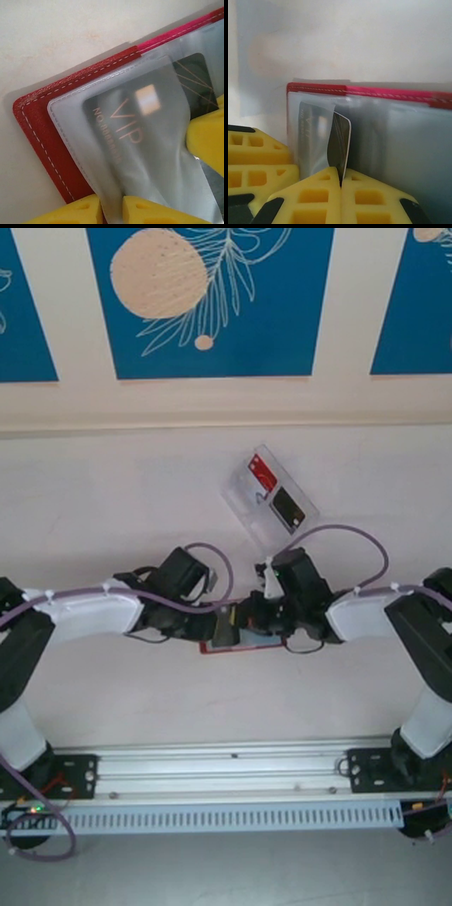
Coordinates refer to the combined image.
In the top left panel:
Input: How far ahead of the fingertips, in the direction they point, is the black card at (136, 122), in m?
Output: 0.013 m
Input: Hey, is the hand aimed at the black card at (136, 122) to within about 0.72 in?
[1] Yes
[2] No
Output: 2
